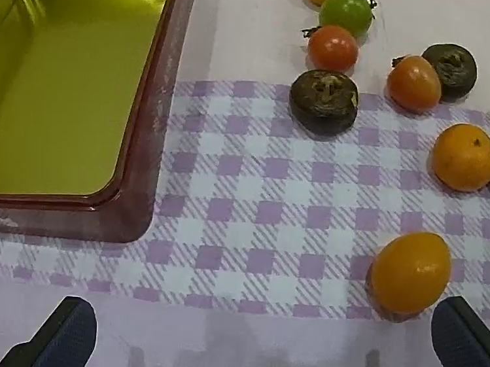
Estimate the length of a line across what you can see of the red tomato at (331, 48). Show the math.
Physical span: about 3.1 cm
Edges: (308, 48), (358, 48)
Apparent span = 358 - 308 = 50 px
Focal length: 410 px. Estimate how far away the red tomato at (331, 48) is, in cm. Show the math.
Distance = focal length * physical span / apparent span = 410 * 3.1 / 50 = 25.4 cm
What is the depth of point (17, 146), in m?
0.227
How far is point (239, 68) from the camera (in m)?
0.255
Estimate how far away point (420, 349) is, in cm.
17.9
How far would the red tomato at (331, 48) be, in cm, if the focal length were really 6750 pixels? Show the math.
Distance = focal length * physical span / apparent span = 6750 * 3.1 / 50 = 418.5 cm
